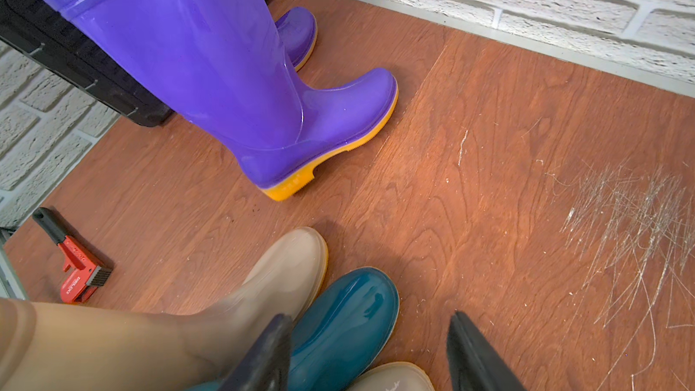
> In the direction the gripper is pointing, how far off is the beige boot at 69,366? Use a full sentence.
In the gripper's forward direction, the gap from the tips to the beige boot at 69,366 measures 3.0 cm.
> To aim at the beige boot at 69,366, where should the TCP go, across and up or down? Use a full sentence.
The gripper is lined up with the beige boot at 69,366 once it moves 16.1 cm to the left and 7.2 cm down.
